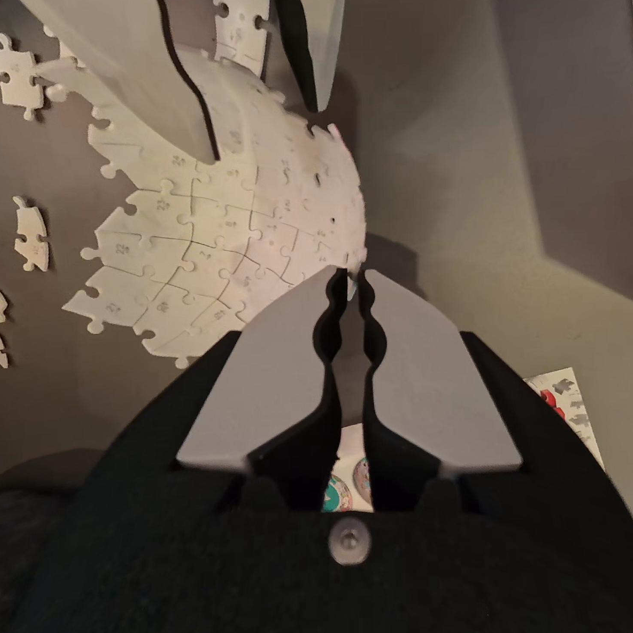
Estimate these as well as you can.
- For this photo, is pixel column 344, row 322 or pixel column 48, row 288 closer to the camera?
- pixel column 344, row 322
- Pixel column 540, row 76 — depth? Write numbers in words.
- five inches
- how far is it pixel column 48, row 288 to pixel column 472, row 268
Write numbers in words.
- eleven inches
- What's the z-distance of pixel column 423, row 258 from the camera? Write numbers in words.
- seven inches
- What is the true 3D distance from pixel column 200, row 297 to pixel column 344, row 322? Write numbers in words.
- three inches
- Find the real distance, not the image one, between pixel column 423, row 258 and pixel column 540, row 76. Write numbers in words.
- four inches
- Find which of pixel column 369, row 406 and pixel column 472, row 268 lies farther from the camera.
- pixel column 472, row 268
